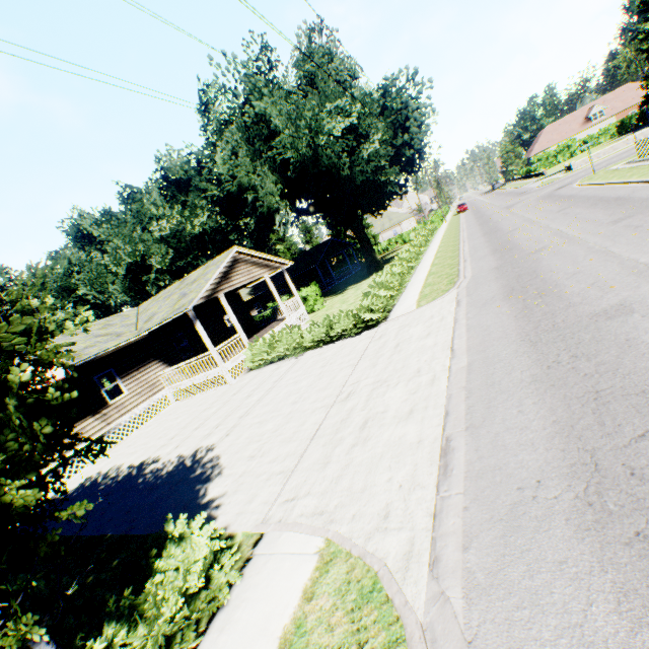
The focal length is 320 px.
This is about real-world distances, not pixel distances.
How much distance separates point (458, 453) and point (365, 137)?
86.4ft

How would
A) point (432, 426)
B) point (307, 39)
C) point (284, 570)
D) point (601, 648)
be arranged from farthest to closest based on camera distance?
point (307, 39) → point (432, 426) → point (284, 570) → point (601, 648)

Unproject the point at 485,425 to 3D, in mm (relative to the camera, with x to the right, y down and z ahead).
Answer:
(2689, 1688, 5430)

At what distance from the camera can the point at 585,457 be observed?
160 inches

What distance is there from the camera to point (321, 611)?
12.3 ft

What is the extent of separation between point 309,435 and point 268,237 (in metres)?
52.9

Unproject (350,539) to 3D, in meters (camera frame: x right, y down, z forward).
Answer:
(0.36, 2.96, 4.46)

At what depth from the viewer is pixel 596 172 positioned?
1026 inches

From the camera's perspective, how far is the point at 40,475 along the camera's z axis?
3.45 metres

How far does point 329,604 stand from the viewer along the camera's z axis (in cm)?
377

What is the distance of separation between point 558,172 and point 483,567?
5500 centimetres

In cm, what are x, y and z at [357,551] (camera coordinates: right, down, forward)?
(43, 297, 425)

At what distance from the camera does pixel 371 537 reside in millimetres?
4418

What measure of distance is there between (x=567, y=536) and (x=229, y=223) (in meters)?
35.4

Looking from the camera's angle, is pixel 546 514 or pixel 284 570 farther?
pixel 284 570

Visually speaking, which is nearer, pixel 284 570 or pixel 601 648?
pixel 601 648

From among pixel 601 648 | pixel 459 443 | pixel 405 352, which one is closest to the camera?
pixel 601 648

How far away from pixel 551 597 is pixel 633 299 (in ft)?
21.9

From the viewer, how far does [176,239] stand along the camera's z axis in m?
42.2

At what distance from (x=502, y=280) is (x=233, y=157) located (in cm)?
2250

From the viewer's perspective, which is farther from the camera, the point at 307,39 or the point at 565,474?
the point at 307,39

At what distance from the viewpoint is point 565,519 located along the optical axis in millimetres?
3518

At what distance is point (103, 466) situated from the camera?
14.0 m
